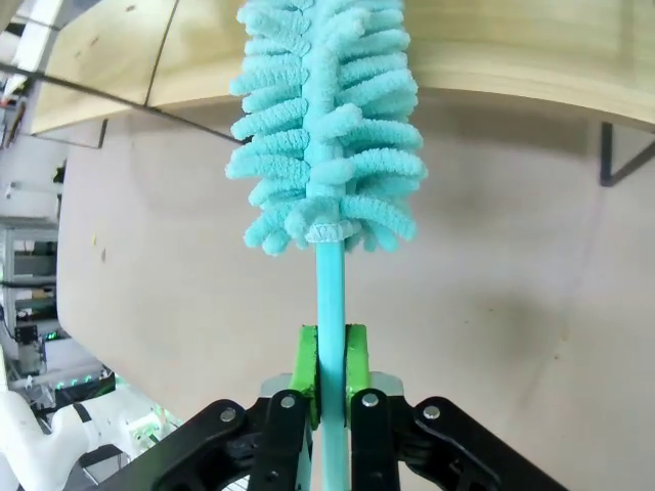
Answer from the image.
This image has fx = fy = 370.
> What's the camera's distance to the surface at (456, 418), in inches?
Roughly 3.6 inches from the viewpoint.
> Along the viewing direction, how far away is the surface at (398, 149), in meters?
0.118 meters or so.
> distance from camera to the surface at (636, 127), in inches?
Roughly 5.5 inches.
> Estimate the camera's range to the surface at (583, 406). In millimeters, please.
277 millimeters or so.
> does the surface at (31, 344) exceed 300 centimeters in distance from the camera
No
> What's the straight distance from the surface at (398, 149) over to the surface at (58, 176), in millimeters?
3383 millimeters
